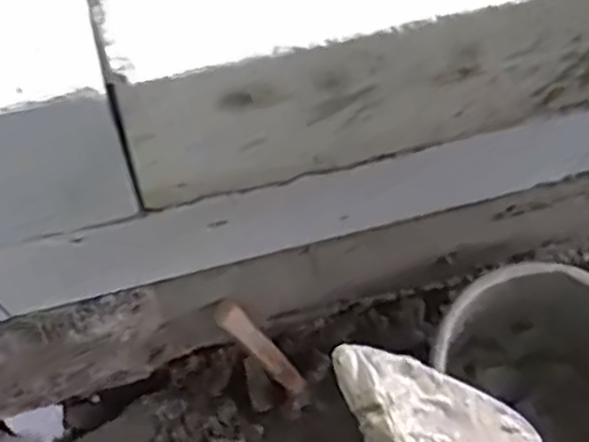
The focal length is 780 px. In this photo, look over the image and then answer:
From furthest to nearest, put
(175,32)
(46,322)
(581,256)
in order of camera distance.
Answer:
(581,256) → (46,322) → (175,32)

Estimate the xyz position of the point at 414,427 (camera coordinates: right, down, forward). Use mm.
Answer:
(76, 132, 511)

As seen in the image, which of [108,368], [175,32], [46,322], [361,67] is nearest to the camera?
[175,32]

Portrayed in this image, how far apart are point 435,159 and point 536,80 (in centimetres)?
61.5

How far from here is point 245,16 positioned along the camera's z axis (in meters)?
0.434

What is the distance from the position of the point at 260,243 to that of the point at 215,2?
420 millimetres

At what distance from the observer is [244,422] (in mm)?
1101

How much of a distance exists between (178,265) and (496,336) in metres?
0.468

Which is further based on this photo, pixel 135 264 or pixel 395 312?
pixel 395 312

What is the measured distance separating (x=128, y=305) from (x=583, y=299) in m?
0.551

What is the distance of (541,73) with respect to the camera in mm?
557

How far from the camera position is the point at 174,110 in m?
0.456

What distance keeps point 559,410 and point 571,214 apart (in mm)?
265

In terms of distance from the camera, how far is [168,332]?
1009 millimetres

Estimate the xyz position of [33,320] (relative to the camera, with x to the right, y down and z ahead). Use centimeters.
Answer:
(-25.6, 9.8, 75.1)

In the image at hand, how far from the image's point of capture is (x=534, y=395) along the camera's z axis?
3.536 feet

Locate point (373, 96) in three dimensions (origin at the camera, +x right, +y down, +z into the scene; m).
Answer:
(0.052, -0.083, 0.521)

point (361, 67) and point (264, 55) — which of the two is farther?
point (361, 67)

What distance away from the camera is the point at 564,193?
2.926 ft

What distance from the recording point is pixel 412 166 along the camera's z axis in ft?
3.922

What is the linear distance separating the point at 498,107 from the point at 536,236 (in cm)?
61.3

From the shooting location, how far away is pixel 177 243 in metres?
0.809

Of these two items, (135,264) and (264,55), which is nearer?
(264,55)
